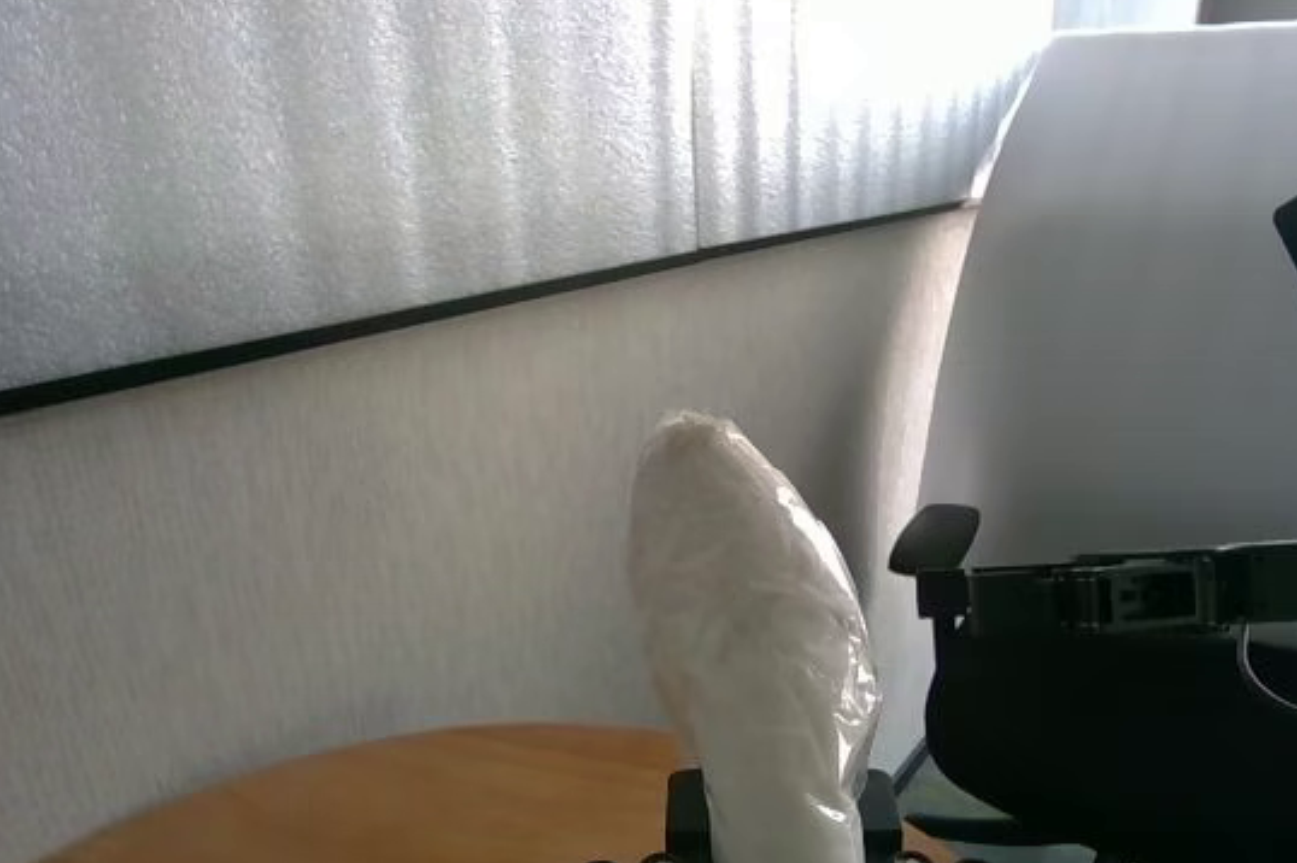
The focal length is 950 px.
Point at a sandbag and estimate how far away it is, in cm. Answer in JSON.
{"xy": [755, 671], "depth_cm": 16.1}
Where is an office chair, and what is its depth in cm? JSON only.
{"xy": [1170, 755], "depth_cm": 102.2}
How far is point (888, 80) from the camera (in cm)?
108.9
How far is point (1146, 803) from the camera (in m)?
1.014
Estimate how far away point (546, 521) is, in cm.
78.7
